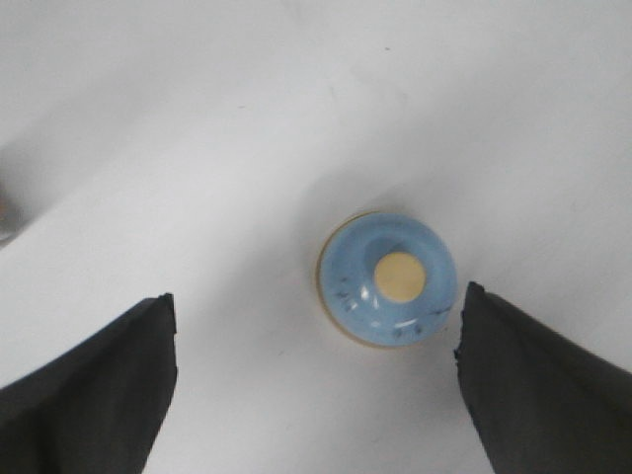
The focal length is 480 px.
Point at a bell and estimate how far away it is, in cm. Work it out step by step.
Pixel: (387, 279)
Endpoints: (317, 279), (455, 279)
Span in the image = 455 − 317 = 138 px
Physical span ≈ 5.6 cm
Depth = focal length × physical span ÷ span in the image = 480 × 5.6 ÷ 138 = 19.5 cm
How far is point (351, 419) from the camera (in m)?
0.216
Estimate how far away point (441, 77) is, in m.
0.236
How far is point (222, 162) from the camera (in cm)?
22.9
